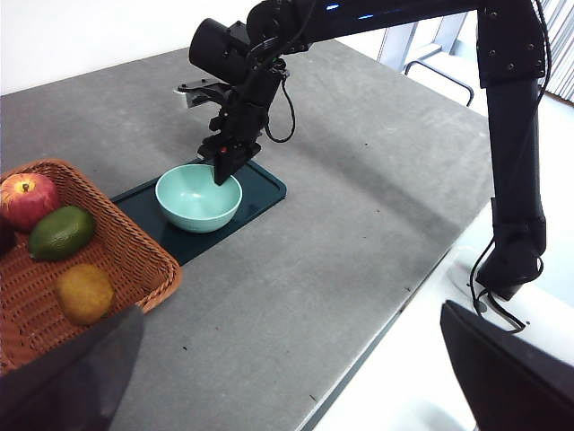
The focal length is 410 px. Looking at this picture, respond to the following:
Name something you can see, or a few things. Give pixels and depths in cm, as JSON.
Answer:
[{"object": "orange-brown fruit", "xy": [84, 293], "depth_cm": 44.8}, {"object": "apple", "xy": [28, 200], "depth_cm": 50.1}, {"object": "green fruit", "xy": [62, 233], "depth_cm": 49.6}]

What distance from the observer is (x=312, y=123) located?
874 millimetres

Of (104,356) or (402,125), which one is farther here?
(402,125)

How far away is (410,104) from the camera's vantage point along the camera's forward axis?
100.8cm

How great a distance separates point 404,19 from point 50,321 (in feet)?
1.722

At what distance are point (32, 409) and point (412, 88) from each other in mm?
1119

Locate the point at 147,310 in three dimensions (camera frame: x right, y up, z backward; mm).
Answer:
(-158, -102, -441)

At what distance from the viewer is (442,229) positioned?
703 millimetres

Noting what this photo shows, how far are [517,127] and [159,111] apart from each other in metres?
0.630

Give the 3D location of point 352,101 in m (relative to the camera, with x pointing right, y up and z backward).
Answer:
(0.139, 0.273, -0.969)

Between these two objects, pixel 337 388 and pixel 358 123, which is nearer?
pixel 337 388

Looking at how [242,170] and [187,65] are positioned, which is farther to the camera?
[187,65]

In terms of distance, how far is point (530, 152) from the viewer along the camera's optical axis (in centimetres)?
50.2

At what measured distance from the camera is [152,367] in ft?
1.501

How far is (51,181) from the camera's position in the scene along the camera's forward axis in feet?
1.733

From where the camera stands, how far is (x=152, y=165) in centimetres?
69.7

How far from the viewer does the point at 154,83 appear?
0.881 meters

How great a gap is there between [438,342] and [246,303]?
25.9 cm
